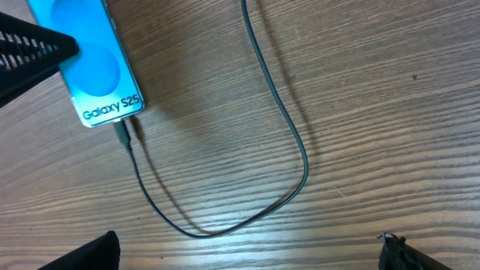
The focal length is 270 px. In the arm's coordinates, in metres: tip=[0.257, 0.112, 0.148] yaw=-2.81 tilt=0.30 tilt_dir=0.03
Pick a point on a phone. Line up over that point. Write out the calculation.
Phone: pixel (107, 99)
Spot straight below the gripper: (302, 132)
Error right in the picture ~ -0.190 m
Error up in the picture ~ 0.021 m
Picture right, in the arm's axes = (cos(yaw), sin(yaw)) = (cos(-2.81), sin(-2.81)) = (-0.946, -0.326)
Picture up, in the arm's axes = (-sin(yaw), cos(yaw)) = (0.326, -0.946)
Move = error right * picture right + error up * picture up = -0.190 * (-0.946, -0.326) + 0.021 * (0.326, -0.946) = (0.187, 0.042) m
Target = tip + move = (0.257, 0.112) + (0.187, 0.042) = (0.444, 0.154) m
Length of the move = sqrt(0.187**2 + 0.042**2) = 0.192 m
Lined up before moving (within 0.02 m)? 0.192 >= 0.02, so no
